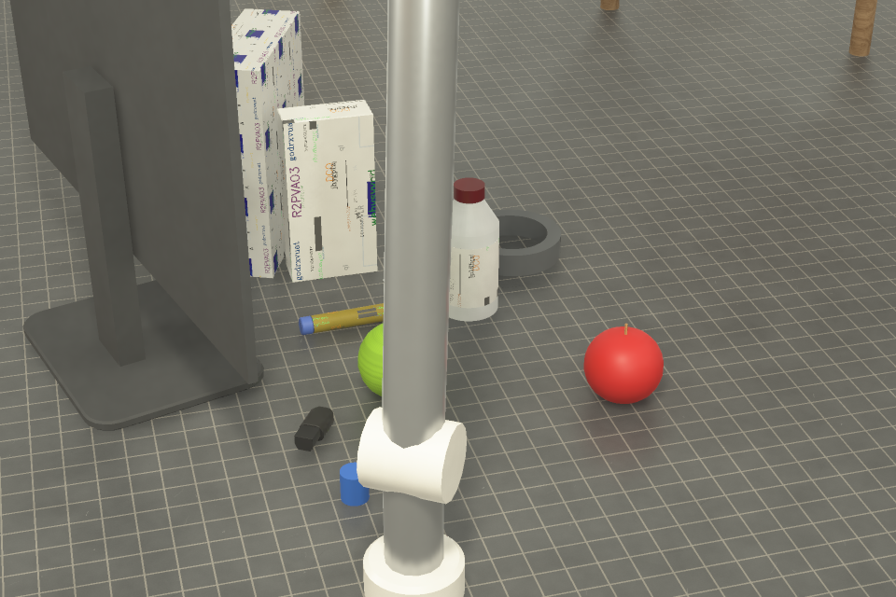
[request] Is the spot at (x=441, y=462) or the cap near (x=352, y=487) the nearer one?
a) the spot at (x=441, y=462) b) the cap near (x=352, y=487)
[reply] a
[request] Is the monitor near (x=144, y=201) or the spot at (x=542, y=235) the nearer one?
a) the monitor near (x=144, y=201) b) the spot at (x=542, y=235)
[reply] a
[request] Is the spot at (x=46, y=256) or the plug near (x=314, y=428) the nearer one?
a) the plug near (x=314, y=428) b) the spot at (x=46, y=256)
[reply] a
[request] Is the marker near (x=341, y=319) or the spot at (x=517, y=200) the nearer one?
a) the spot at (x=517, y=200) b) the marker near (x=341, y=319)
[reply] b
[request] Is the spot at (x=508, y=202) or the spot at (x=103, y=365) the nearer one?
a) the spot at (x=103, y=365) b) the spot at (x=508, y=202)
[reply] a
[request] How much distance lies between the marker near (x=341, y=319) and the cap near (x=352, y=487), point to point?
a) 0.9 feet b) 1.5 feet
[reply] a
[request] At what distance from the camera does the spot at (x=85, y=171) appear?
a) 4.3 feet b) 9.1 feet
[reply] a
